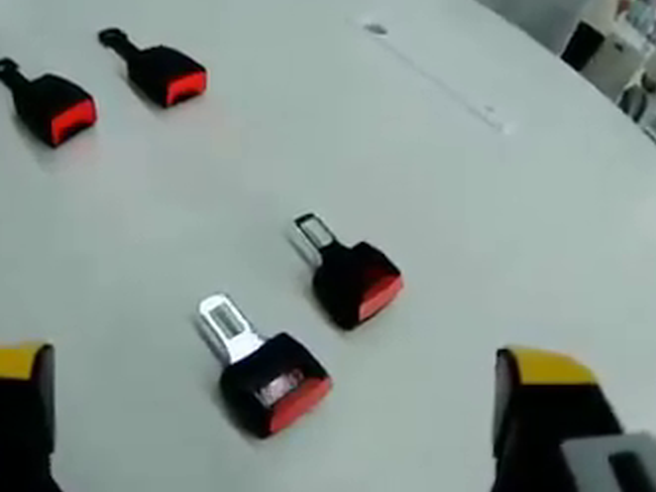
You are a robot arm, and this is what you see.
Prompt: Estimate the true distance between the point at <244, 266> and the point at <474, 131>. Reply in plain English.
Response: The real-world distance between the point at <244, 266> and the point at <474, 131> is approximately 355 mm.

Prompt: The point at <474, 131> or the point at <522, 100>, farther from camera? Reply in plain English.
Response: Out of the point at <474, 131> and the point at <522, 100>, the one further from the camera is the point at <522, 100>.

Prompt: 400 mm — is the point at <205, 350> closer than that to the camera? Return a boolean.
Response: true

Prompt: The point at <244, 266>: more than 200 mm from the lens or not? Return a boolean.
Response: true

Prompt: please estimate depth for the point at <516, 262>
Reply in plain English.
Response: The camera is separated from the point at <516, 262> by 379 mm.

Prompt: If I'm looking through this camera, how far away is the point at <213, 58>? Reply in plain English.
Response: In this image, the depth of the point at <213, 58> is roughly 407 mm.

